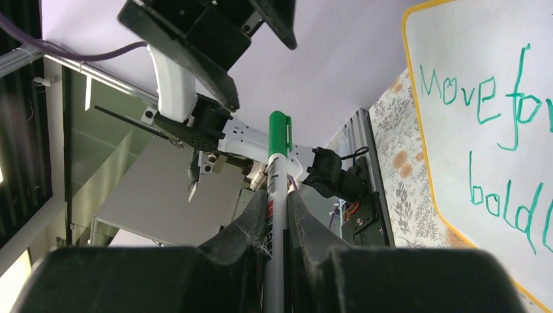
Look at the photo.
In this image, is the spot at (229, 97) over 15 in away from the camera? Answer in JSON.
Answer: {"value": false}
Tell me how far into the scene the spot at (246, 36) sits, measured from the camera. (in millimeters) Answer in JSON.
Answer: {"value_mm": 264}
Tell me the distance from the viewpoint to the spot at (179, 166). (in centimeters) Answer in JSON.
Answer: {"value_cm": 268.3}
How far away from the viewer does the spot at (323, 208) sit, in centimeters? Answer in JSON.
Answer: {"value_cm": 78.8}
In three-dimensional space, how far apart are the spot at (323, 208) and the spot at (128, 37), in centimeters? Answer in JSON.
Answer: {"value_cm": 76.3}
